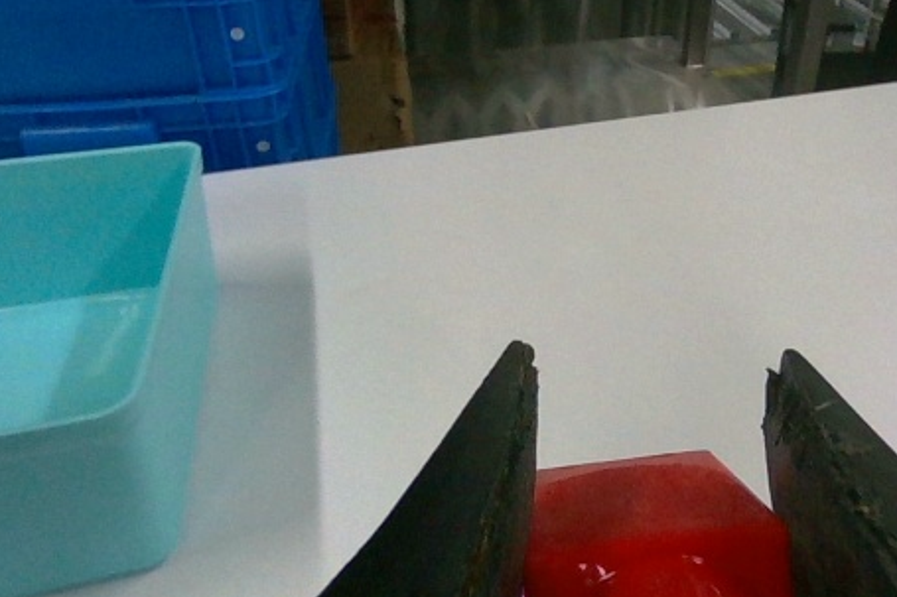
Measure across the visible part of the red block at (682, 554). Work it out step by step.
Actual size ≈ 2.8 cm
Edges: (527, 554), (789, 554)
Size in pixels = 789 - 527 = 262 px
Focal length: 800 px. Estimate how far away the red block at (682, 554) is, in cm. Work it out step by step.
Depth = focal length * actual size / size in pixels = 800 * 2.8 / 262 = 8.5 cm
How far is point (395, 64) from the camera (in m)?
1.151
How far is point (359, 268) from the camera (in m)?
0.550
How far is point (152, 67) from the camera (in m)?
0.663
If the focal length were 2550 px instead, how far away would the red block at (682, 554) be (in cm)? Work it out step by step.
Depth = focal length * actual size / size in pixels = 2550 * 2.8 / 262 = 27.3 cm
